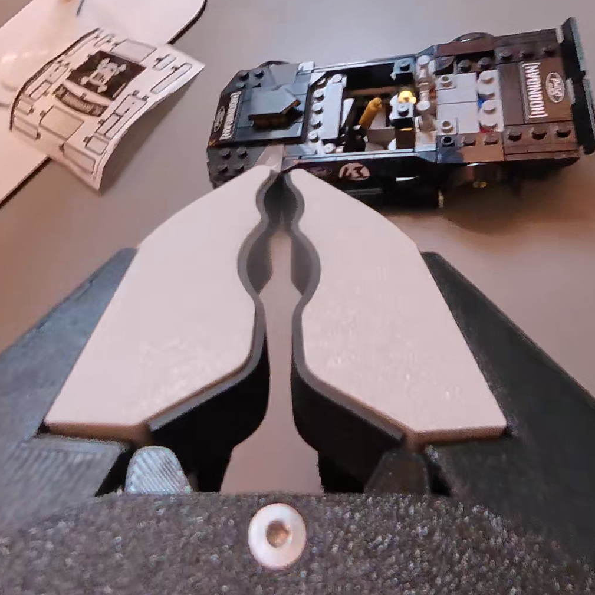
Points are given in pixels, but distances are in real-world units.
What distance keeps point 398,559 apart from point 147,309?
0.169ft

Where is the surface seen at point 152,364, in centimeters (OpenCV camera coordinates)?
(-2.2, 0.9, 7.4)

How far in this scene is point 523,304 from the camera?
0.182 metres

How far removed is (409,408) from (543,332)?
0.423 feet

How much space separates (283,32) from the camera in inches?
10.40

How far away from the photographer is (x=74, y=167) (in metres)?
0.268

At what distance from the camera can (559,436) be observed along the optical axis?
0.225 feet

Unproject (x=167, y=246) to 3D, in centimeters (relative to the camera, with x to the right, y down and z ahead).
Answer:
(-2.6, -1.1, 9.5)

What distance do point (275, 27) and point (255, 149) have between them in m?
0.116

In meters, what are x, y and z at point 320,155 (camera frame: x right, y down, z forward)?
(0.010, -0.062, 0.196)

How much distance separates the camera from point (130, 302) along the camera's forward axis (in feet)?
0.273

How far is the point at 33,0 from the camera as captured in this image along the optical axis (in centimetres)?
35.0

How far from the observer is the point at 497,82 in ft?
0.604

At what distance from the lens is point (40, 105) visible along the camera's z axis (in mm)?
279

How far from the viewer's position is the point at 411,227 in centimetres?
20.3
